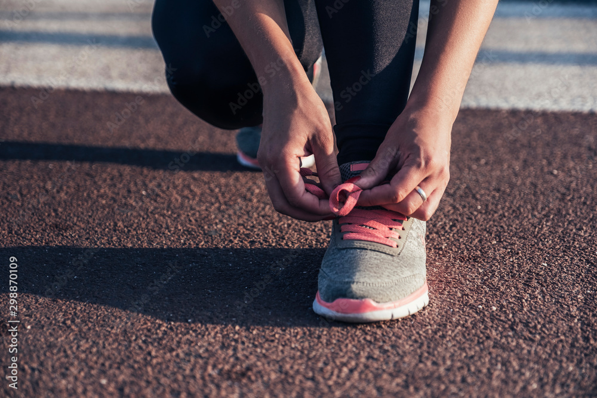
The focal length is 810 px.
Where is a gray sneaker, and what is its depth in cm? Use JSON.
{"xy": [372, 264], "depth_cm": 70.3}
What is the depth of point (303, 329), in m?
0.692
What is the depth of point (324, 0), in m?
0.778
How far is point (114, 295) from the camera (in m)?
0.743
